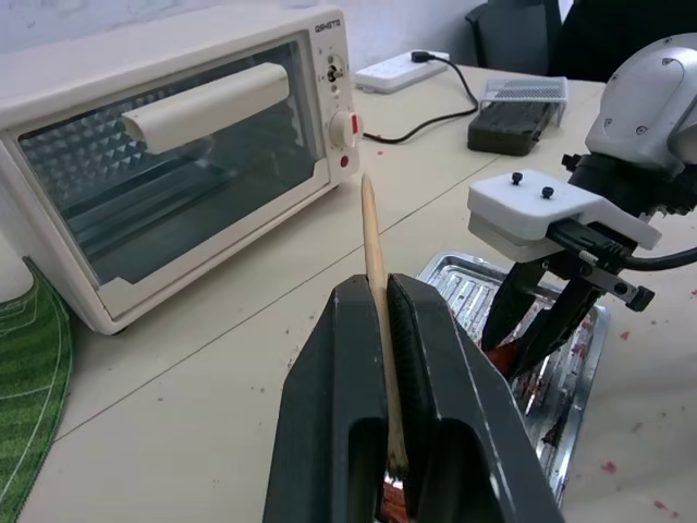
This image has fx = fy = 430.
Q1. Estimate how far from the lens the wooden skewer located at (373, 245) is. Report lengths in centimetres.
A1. About 12.3 centimetres.

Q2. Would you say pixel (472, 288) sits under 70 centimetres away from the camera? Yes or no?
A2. yes

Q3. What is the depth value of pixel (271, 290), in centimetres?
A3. About 37.6 centimetres.

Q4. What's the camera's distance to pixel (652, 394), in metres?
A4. 0.257 metres.

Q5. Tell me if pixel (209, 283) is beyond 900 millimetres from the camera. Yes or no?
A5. no

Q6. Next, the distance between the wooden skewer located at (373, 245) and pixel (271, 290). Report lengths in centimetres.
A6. Estimated: 26.6 centimetres.

